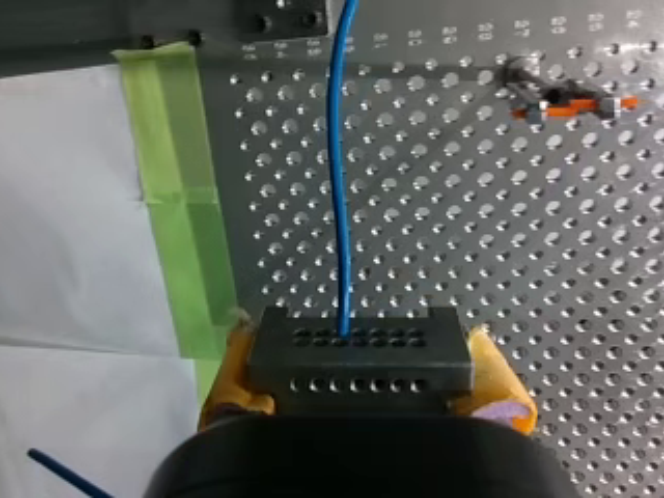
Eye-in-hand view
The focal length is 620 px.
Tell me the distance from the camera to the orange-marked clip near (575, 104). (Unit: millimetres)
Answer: The camera is 215 mm from the orange-marked clip near (575, 104).
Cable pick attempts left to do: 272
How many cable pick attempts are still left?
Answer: There are 272 cable pick attempts left.
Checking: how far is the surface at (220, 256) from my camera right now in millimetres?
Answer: The camera is 431 mm from the surface at (220, 256).
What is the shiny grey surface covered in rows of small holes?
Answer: A perforated metal sheet.
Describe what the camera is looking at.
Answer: A dark gripper with yellowish pieces on either side is at the bottom of the view, with a blue cable running up from it. Behind it is a metal sheet full of holes, with a small metal and orange item near the top right. On the left, white paper is held down with tape.
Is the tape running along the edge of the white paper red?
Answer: No, it's green.
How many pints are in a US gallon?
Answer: 8 pints.
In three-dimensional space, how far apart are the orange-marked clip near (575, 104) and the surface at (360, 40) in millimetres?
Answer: Close to 185 mm.
